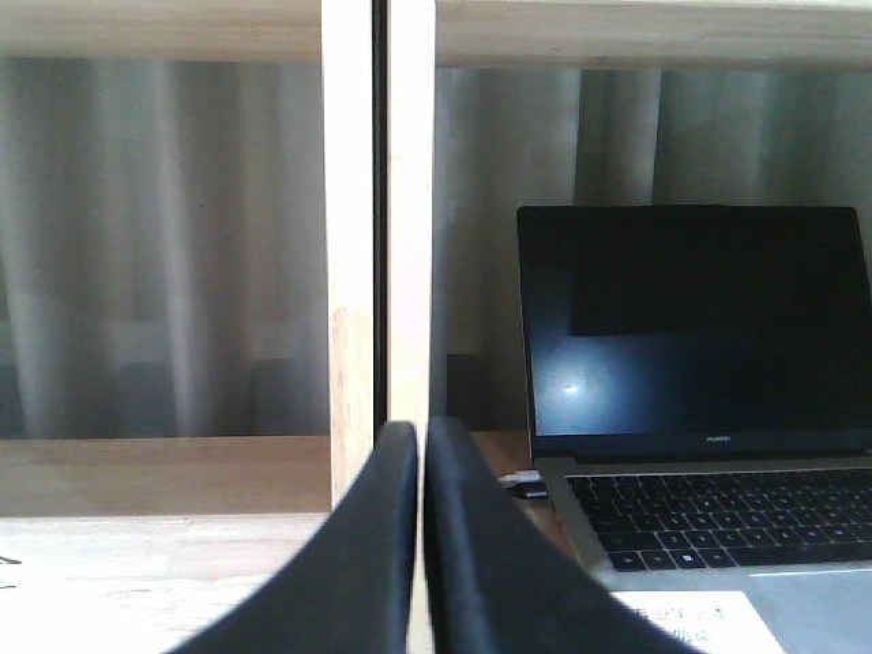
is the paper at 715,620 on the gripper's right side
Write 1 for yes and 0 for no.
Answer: 1
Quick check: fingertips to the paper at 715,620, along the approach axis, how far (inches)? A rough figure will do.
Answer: The paper at 715,620: 7 in.
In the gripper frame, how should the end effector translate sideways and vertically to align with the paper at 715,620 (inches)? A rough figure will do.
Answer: The gripper should go 6 in right and 9 in down.
